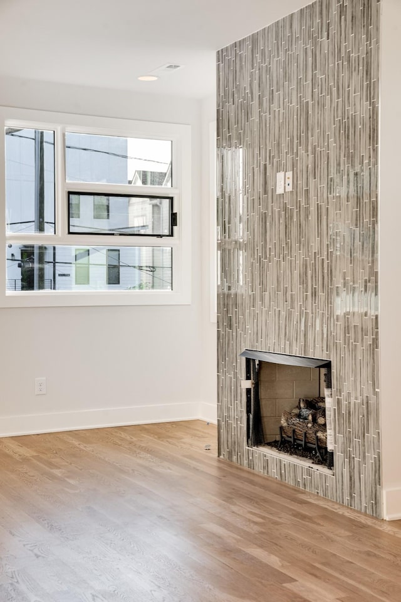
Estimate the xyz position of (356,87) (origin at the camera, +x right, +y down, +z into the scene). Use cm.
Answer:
(77, -105, 361)

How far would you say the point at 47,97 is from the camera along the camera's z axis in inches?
220

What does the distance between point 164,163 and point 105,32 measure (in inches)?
71.8

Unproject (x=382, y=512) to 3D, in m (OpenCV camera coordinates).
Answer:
(0.88, 1.02, 3.53)

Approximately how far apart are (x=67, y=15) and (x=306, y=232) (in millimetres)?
1813

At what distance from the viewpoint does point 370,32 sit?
138 inches

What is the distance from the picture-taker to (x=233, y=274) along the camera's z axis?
4.65m

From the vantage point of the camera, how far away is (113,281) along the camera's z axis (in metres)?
5.93

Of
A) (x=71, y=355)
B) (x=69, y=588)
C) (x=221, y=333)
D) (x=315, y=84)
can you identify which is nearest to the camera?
(x=69, y=588)

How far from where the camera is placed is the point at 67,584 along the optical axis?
277 centimetres

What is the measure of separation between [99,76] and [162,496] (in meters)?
3.15

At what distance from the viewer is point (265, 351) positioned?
435 cm

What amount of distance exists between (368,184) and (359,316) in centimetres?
65

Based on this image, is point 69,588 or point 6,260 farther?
point 6,260

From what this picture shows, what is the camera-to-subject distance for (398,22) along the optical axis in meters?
3.48

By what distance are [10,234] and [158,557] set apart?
3.19 meters

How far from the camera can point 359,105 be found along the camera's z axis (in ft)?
11.8

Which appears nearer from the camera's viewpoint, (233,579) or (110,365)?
(233,579)

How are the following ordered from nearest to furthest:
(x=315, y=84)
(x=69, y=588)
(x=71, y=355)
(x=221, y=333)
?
(x=69, y=588) → (x=315, y=84) → (x=221, y=333) → (x=71, y=355)

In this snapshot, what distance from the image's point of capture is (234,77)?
4.64m

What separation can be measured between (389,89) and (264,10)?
0.96m

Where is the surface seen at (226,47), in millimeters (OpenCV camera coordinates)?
(167, -1624, 4695)

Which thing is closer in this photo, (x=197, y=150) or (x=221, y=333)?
(x=221, y=333)
